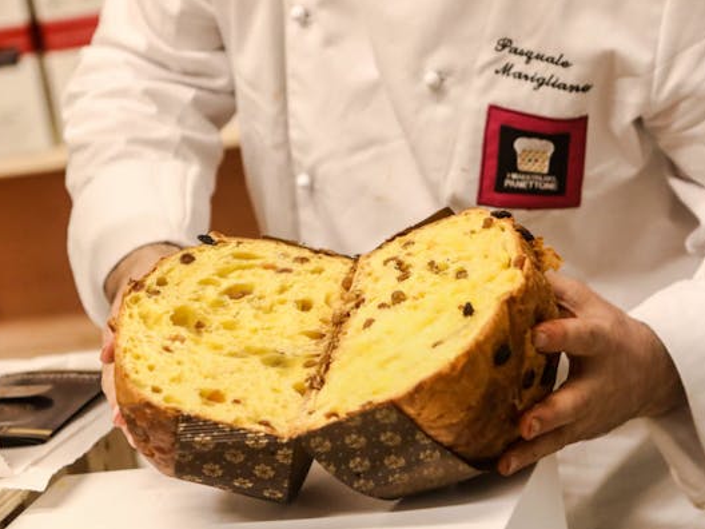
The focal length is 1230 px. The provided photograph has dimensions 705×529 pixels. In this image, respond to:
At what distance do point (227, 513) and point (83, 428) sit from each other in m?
0.26

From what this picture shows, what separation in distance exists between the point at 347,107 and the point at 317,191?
0.09 meters

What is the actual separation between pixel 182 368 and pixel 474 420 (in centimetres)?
20

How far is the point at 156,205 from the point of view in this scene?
1.14m

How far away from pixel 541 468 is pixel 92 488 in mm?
335

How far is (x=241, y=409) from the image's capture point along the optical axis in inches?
30.2

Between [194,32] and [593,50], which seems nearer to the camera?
[593,50]

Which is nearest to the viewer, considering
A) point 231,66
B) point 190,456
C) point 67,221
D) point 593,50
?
point 190,456

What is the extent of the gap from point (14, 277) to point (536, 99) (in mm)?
1695

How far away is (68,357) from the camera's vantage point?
1245mm

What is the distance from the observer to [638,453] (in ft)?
3.50

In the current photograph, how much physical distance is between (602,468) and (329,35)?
0.45 meters

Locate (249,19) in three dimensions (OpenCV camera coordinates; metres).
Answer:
(-0.10, -0.23, 1.15)

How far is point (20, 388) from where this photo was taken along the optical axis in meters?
1.10

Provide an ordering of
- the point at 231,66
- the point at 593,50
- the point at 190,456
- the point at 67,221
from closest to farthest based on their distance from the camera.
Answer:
the point at 190,456, the point at 593,50, the point at 231,66, the point at 67,221

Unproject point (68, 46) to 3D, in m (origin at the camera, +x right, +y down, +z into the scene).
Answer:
(-0.44, -0.34, 1.90)

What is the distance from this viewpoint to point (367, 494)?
78 centimetres

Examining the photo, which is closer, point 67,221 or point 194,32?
point 194,32

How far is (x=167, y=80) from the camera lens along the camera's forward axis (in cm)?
127

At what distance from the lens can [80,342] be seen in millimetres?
2299

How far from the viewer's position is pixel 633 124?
1.00 m

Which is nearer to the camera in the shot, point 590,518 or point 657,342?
point 657,342

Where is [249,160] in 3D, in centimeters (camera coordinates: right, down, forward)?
(-10, -10, 122)
